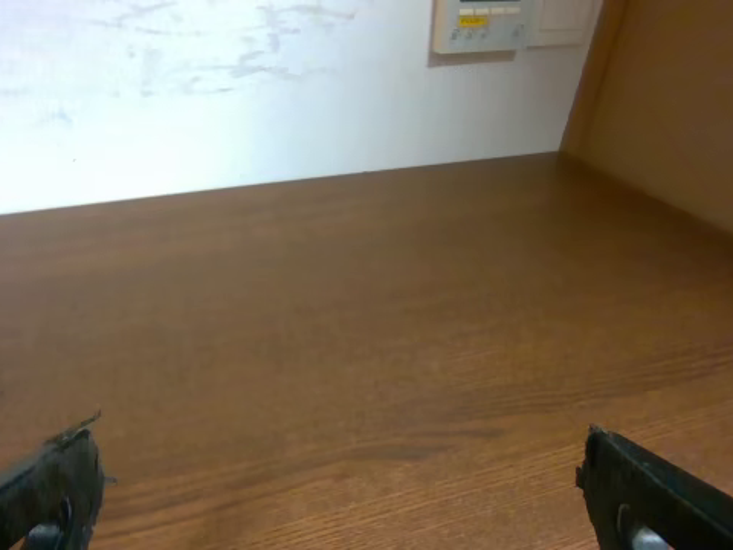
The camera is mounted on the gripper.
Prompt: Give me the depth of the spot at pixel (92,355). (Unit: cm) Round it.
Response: Approx. 34 cm.

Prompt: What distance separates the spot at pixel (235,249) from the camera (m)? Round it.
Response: Approx. 0.47 m.

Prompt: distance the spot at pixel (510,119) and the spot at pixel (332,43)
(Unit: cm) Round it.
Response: Approx. 28 cm.

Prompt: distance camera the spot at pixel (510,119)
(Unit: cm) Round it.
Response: Approx. 69 cm.

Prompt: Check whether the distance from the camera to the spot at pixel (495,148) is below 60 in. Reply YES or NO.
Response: YES.

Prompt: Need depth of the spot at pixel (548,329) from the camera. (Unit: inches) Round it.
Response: Approx. 15 in.

